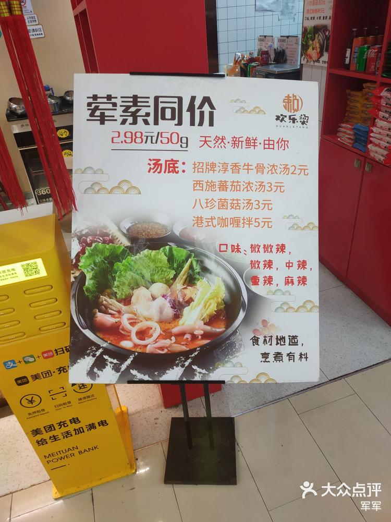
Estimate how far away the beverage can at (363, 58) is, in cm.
181.5
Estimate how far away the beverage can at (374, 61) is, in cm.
173.6
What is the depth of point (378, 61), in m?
1.651
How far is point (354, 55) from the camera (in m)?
1.846
